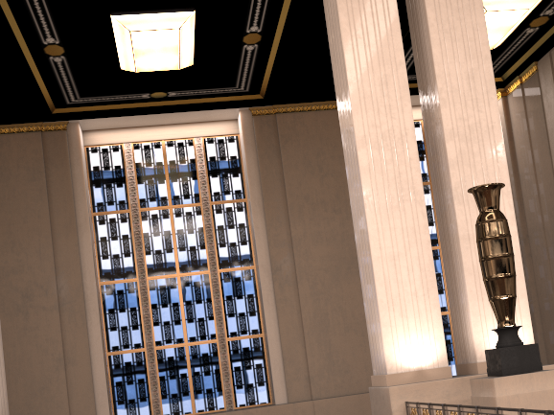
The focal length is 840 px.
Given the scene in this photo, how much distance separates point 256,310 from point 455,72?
25.6 feet

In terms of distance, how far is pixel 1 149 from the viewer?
15.8 m

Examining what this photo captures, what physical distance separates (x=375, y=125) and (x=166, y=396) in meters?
8.32

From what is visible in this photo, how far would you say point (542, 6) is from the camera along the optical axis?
44.8ft

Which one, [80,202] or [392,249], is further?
[80,202]

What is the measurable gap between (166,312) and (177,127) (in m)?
3.63

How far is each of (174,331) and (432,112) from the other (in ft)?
26.2

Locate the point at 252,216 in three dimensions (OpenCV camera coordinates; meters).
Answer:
(-0.46, 0.17, 16.12)

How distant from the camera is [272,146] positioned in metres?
16.4

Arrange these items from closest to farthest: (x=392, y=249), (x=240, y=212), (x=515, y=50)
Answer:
(x=392, y=249), (x=515, y=50), (x=240, y=212)

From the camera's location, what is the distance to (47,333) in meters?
15.2

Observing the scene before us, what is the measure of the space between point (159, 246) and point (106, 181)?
1603 millimetres

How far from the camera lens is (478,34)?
9.93 meters

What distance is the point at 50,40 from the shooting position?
12888 mm

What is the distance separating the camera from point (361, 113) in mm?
9576

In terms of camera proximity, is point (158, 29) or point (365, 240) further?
point (158, 29)

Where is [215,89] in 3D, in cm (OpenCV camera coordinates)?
(-111, -212, 1572)

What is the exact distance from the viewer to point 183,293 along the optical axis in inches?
640

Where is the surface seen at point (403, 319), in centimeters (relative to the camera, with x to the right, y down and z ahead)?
(138, 123, 914)

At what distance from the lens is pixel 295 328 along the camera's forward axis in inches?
619

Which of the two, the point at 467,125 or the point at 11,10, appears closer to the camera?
the point at 467,125

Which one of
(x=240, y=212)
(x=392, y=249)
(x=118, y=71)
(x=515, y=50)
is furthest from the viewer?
(x=240, y=212)

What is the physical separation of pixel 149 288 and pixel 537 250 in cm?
754
